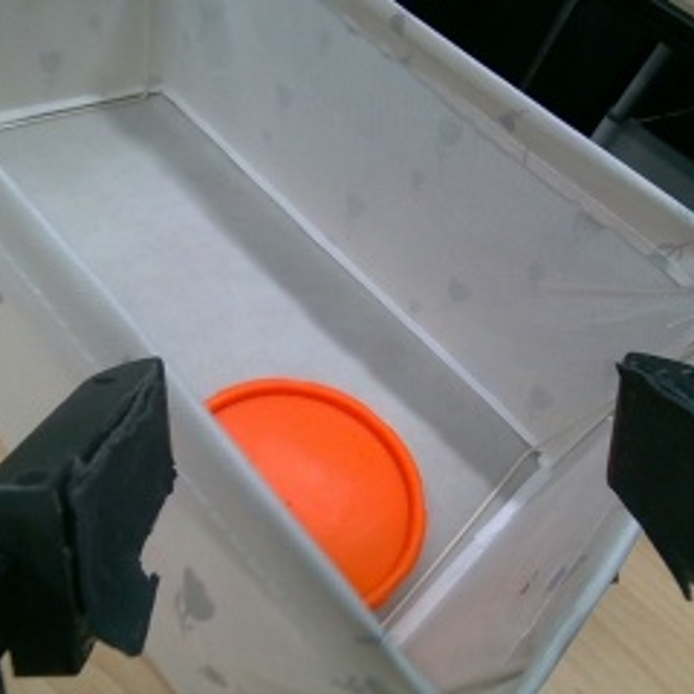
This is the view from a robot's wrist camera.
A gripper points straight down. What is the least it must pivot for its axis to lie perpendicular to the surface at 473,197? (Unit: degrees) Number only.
90
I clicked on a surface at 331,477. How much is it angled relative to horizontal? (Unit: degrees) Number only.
7
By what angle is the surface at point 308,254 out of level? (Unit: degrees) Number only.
3
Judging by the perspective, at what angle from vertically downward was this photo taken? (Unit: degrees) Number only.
42
